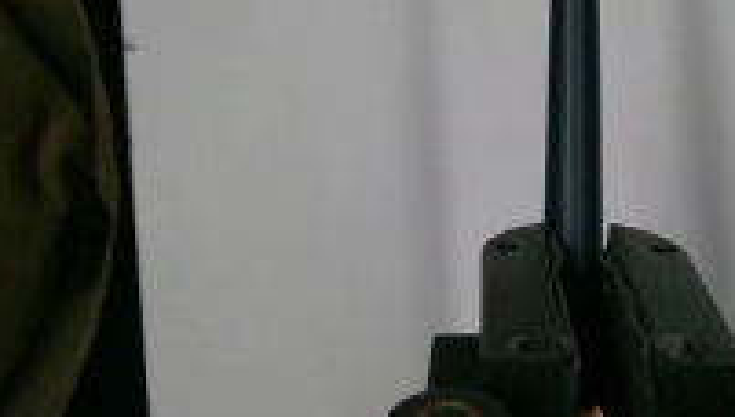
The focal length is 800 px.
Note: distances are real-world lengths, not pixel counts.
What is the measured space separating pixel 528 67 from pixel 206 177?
3.28 inches

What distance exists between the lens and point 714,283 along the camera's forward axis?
17.1 centimetres

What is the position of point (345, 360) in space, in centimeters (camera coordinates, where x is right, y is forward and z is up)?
(-0.4, 18.8, -3.6)

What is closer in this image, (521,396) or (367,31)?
(521,396)

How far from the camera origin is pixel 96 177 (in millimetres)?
315

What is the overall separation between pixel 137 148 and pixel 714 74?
142mm

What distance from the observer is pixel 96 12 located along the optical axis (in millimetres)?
321

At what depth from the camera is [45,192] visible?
0.305 metres

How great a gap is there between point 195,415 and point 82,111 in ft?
0.539

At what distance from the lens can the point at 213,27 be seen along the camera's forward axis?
21.1 cm

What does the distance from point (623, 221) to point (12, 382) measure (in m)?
0.228

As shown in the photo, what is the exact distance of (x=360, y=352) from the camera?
0.616ft

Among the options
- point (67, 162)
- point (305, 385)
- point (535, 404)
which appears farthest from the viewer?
point (67, 162)

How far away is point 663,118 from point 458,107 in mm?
49

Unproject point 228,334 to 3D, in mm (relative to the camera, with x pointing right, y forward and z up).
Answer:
(-32, 196, -30)

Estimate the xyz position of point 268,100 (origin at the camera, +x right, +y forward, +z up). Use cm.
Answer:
(-2.3, 20.4, 2.7)

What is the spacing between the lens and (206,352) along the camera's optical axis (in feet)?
0.643

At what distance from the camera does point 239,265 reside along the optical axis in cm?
19.8

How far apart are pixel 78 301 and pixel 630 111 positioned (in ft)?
0.714

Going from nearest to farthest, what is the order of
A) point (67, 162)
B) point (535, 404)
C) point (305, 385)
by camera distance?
point (535, 404), point (305, 385), point (67, 162)

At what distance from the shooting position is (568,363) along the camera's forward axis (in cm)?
7.5

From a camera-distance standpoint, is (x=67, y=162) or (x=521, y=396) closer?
(x=521, y=396)
